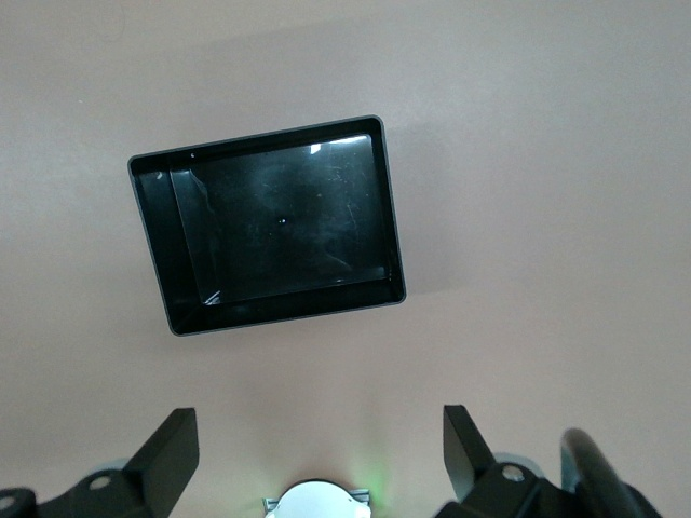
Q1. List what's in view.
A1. A black rectangular tray, a pale surface, dark gripper parts, and a rounded white part with a faint green glow beside it.

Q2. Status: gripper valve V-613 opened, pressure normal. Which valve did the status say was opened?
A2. It was valve V-613.

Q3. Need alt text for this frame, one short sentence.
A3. An empty black rectangular tray on a plain pale surface, with dark gripper parts at the bottom edge.

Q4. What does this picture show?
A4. It's a view from above of an empty black tray sitting slightly tilted on a light surface, with parts of a gripper along the bottom.

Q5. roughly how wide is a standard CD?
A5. A standard CD is 12 cm across.

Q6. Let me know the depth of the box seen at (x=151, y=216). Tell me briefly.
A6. 554 millimetres from the camera.

